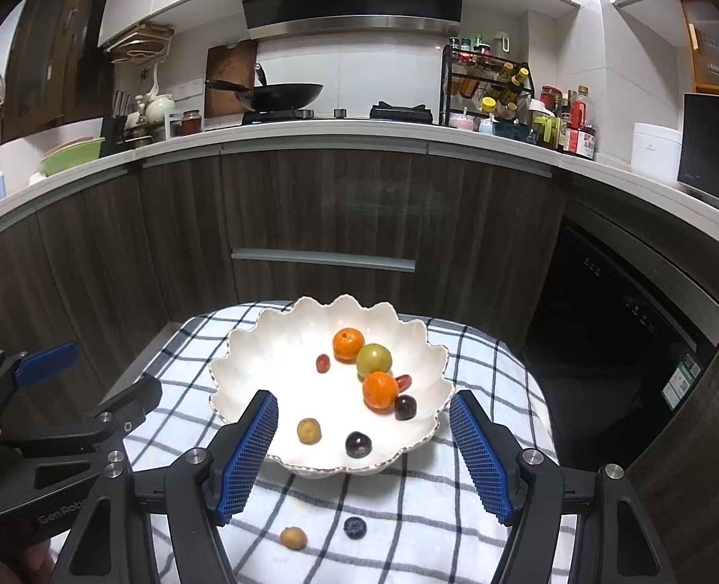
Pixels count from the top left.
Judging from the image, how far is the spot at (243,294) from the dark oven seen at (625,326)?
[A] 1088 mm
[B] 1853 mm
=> A
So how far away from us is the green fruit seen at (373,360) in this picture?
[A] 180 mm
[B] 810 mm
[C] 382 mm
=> C
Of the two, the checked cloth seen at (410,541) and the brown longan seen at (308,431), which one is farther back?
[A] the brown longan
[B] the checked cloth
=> A
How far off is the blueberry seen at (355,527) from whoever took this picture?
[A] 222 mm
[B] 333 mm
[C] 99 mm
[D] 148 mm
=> A
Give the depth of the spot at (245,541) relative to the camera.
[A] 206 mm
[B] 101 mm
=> A
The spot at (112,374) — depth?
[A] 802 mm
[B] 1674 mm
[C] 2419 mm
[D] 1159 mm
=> A
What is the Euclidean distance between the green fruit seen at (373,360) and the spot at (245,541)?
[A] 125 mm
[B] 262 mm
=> B
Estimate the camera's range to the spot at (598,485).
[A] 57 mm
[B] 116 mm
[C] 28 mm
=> A
